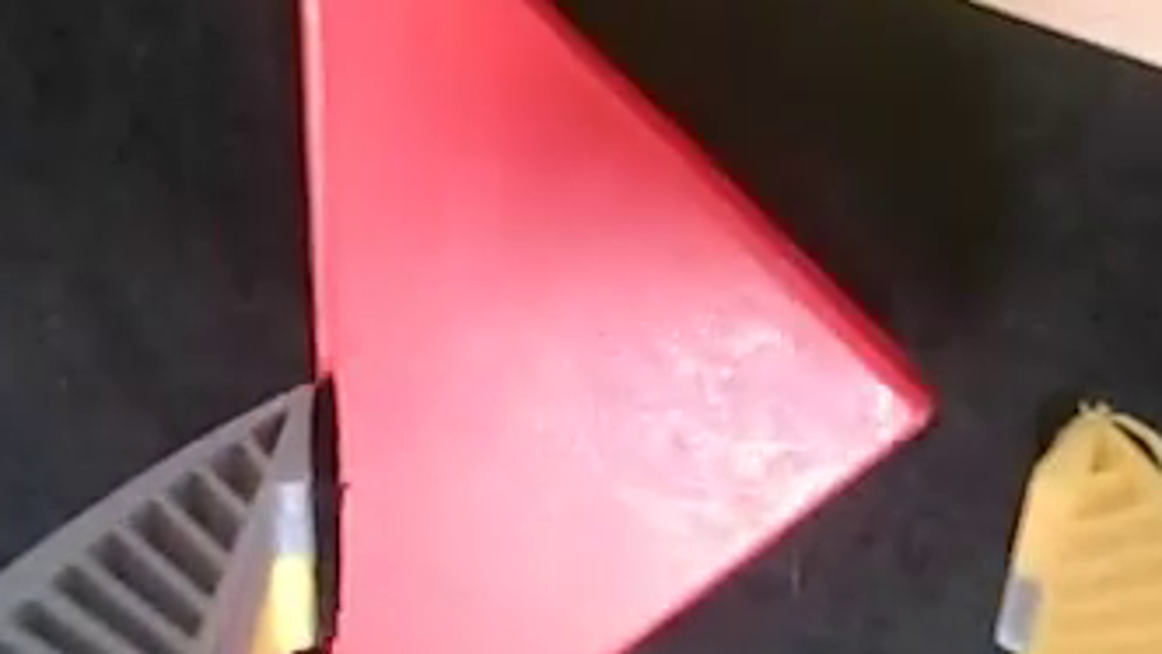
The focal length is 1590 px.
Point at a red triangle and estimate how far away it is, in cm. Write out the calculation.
Location: (533, 340)
Edge pixels: (311, 321), (846, 295)
Size in pixels = √((846 − 311)² + (321 − 295)²) = 536 px
Real size ≈ 4.1 cm
Distance from the camera = focal length × real size ÷ size in pixels = 1590 × 4.1 ÷ 536 = 12.2 cm
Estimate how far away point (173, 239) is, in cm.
12.9
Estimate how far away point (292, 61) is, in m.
0.122
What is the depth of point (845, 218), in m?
0.126
